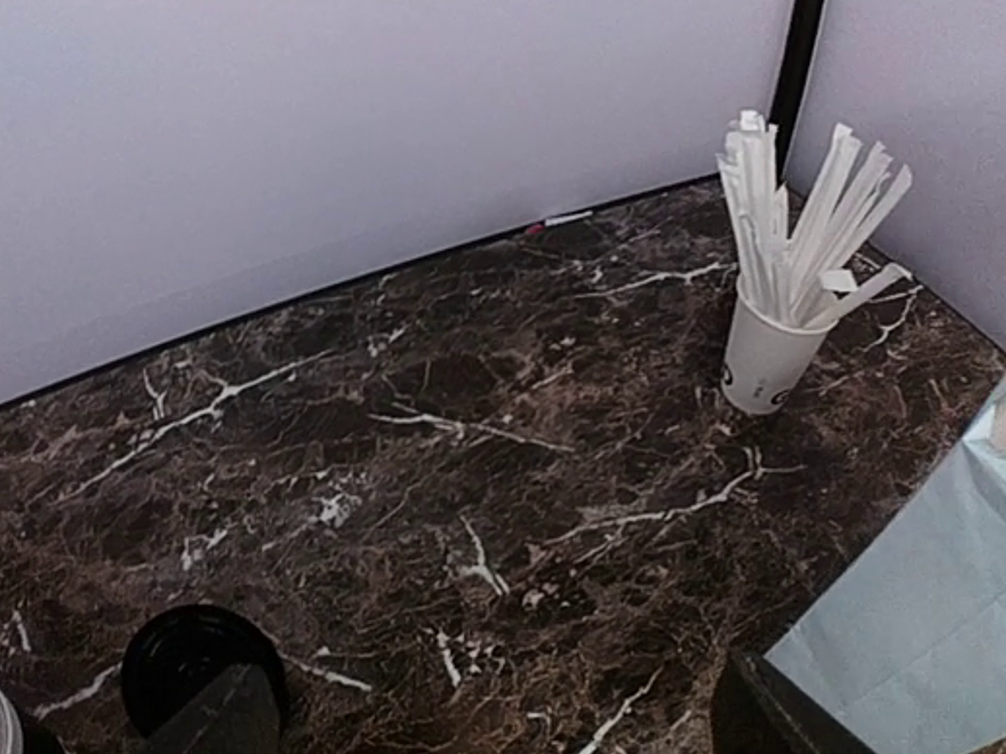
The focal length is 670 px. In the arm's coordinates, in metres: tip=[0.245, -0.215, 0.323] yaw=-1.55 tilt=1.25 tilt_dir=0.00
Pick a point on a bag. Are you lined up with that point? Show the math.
Bag: at (970, 626)
Where the gripper would land, going straight down: below the picture
Gap right in the picture ~ 0.198 m
Gap up in the picture ~ 0.042 m
Picture right, in the arm's axes = (cos(yaw), sin(yaw)) = (cos(-1.55), sin(-1.55)) = (0.021, -1.000)
Picture up, in the arm's axes = (-sin(yaw), cos(yaw)) = (1.000, 0.021)
Move = gap right * picture right + gap up * picture up = 0.198 * (0.021, -1.000) + 0.042 * (1.000, 0.021) = (0.046, -0.197) m
Target = tip + move = (0.245, -0.215) + (0.046, -0.197) = (0.291, -0.412) m
Distance to move = sqrt(0.046**2 + (-0.197)**2) = 0.202 m
Lined up (within 0.02 m)? 0.202 >= 0.02, so no
